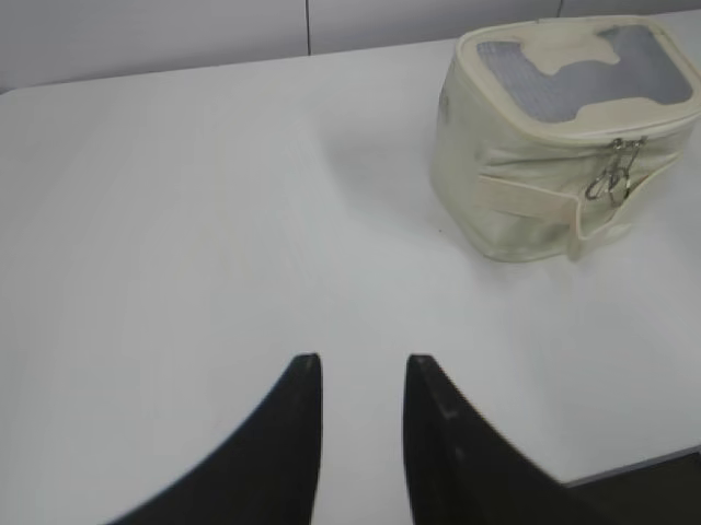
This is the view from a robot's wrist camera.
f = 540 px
Seen from the camera, the point at 130,327 lies at a depth of 0.420 m.
The point at 640,209 lies at roughly 0.475 m from the camera.
The depth of the bag at 515,187 is 0.395 m.
